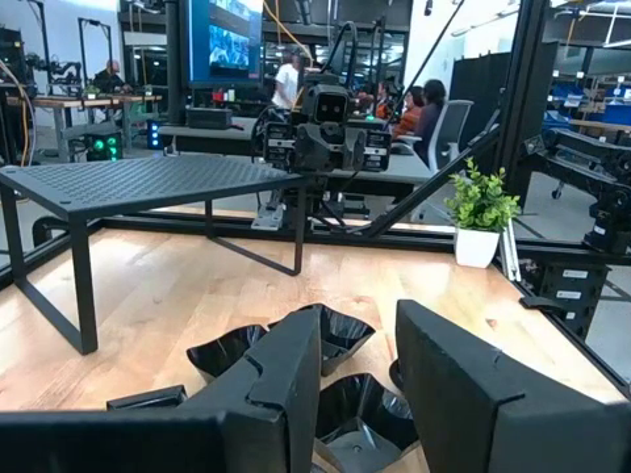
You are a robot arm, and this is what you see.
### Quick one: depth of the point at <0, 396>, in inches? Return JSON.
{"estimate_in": 14.6}

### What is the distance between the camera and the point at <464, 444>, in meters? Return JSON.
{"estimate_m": 0.068}

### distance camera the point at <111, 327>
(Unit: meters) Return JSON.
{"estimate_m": 0.490}

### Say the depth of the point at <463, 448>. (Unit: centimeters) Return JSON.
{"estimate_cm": 6.8}

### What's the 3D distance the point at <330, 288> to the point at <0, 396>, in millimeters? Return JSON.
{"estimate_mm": 405}

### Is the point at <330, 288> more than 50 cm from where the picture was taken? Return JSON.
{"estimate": true}

